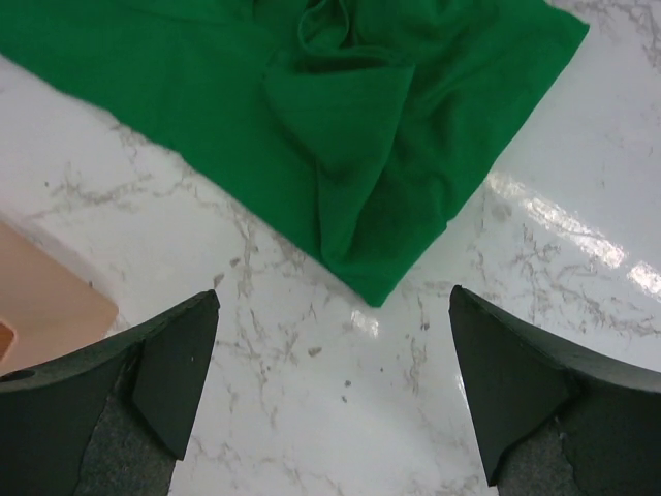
Prompt: Is the robot's tool lined up with the green cloth at 352,119, allowing 8 mm of error? (yes/no)
Response: no

Prompt: The green cloth at 352,119: still ahead of the fingertips after they advance 300 mm in the direction they face? (yes/no)
Response: no

